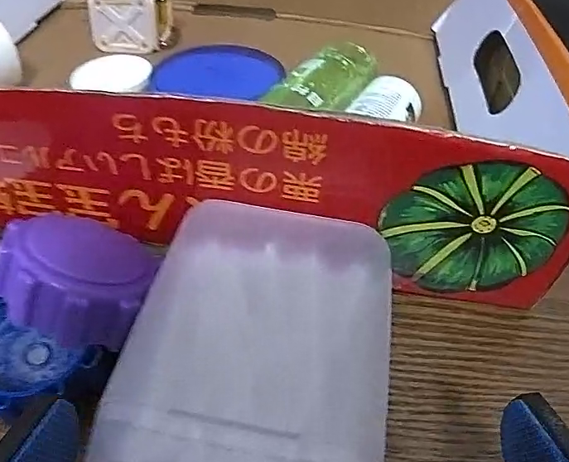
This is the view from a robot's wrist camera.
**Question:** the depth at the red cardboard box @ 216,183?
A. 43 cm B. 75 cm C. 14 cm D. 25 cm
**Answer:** C

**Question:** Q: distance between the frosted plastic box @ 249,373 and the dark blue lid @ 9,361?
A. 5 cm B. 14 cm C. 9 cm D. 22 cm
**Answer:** C

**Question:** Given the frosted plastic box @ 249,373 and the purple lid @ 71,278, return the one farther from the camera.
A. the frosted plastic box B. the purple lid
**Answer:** B

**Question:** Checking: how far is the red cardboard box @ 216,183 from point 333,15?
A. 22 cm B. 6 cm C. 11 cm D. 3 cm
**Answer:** A

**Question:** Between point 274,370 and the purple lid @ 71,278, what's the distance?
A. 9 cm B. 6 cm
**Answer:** B

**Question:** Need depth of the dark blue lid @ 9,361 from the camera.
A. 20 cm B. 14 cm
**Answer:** B

